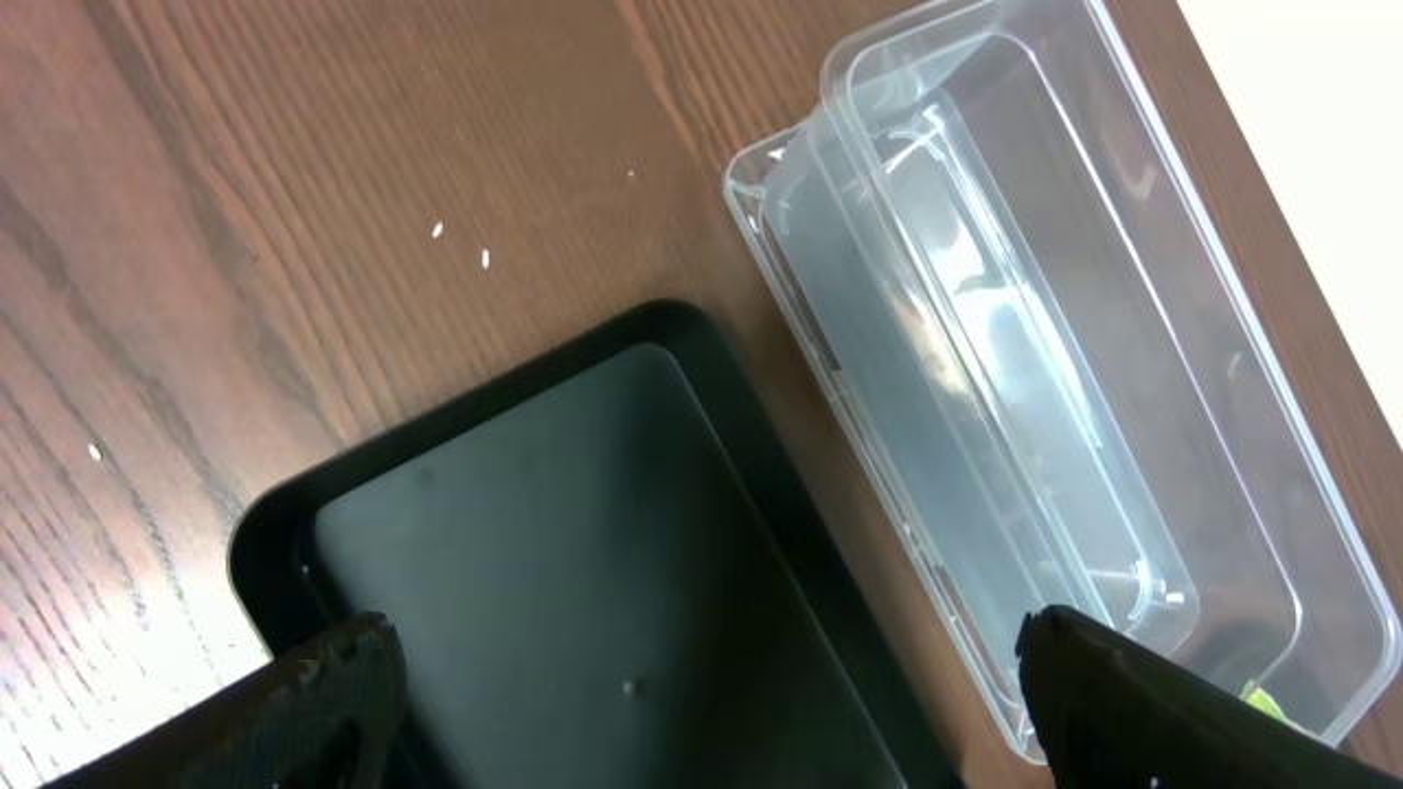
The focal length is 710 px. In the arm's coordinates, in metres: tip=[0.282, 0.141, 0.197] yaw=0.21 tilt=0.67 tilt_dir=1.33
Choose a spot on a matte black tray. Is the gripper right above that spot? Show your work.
Matte black tray: pixel (573, 527)
Where the gripper would land: (536, 542)
Gap right in the image ≈ 0.015 m
Gap up in the image ≈ 0.006 m
Image right, in the arm's axes = (cos(yaw), sin(yaw)) = (cos(0.21), sin(0.21)) = (0.978, 0.208)
Image up, in the arm's axes = (-sin(yaw), cos(yaw)) = (-0.208, 0.978)
Move = gap right × image right + gap up × image up = 0.015 × (0.978, 0.208) + 0.006 × (-0.208, 0.978) = (0.013, 0.009) m
Goal = tip + move = (0.282, 0.141) + (0.013, 0.009) = (0.295, 0.150) m
Length of the move = √(0.013² + 0.009²) = 0.016 m
Lined up (within 0.02 m)? 0.016 < 0.02, so yes
